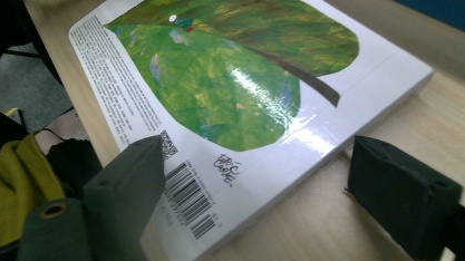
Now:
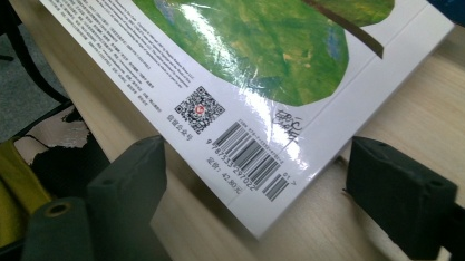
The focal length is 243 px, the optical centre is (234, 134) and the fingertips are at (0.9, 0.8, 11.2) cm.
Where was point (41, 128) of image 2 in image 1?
[58, 123]
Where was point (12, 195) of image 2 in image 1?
[32, 181]
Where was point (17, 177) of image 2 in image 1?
[37, 166]
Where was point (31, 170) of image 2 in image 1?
[46, 159]
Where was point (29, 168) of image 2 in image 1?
[44, 158]
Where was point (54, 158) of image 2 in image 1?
[66, 149]
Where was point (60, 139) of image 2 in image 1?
[73, 133]
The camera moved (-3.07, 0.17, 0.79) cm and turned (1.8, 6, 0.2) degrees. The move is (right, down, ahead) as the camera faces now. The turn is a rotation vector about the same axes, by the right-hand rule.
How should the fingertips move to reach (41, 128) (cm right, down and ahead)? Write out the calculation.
Same point in image 1: (58, 123)
Lens distortion: small
Without the rotation = (58, 123) rotated by (-1.8, -6, -0.2) degrees = (16, 131)
Shift in x = 16 - 41 = -25 px
Pixels from centre = 16 - 234 = -218 px
Depth = (focal length × move right - pixels from centre × move ahead) / shift = (243 × (-3.07) - (-218) × 0.79) / (-25) = (-746.01 - (-172.22)) / (-25) = -573.79 / (-25) = 23.0 cm
Right of the camera = (x - centre x) × depth / focal length = (41 - 234) × 23.0 / 243 = -18.3 cm
Down from the camera = (y - centre y) × depth / focal length = (128 - 134) × 23.0 / 243 = -0.6 cm
Offset = (right, down, depth) - fingertips = (-18.3, -0.6, 23.0) - (0.9, 0.8, 11.2) = (-19.2, -1.4, 11.8) cm
Between the fingers? no
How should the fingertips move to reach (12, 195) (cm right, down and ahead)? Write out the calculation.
Same point in image 1: (32, 181)
Lens distortion: small
Without the rotation = (32, 181) rotated by (-1.8, -6, -0.2) degrees = (-17, 195)
Shift in x = -17 - 12 = -29 px
Pixels from centre = -17 - 234 = -251 px
Depth = (focal length × move right - pixels from centre × move ahead) / shift = (243 × (-3.07) - (-251) × 0.79) / (-29) = (-746.01 - (-198.29)) / (-29) = -547.72 / (-29) = 18.9 cm
Right of the camera = (x - centre x) × depth / focal length = (12 - 234) × 18.9 / 243 = -17.3 cm
Down from the camera = (y - centre y) × depth / focal length = (195 - 134) × 18.9 / 243 = 4.7 cm
Offset = (right, down, depth) - fingertips = (-17.3, 4.7, 18.9) - (0.9, 0.8, 11.2) = (-18.2, 3.9, 7.7) cm
Between the fingers? no
